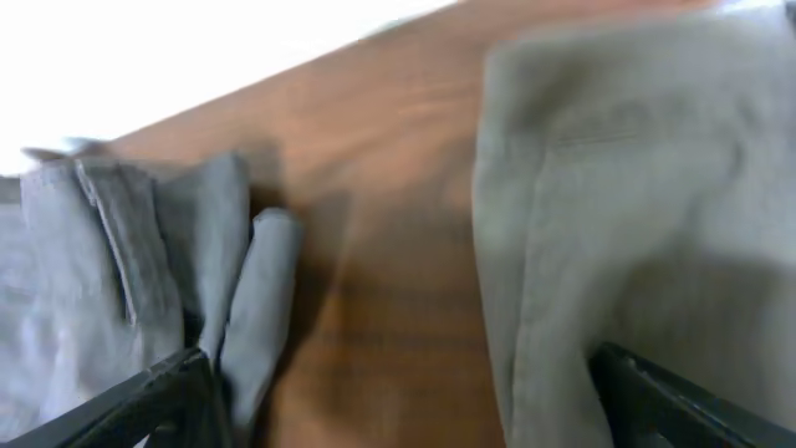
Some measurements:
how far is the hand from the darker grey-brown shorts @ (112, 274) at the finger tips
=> 85 mm
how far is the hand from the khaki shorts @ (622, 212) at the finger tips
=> 79 mm
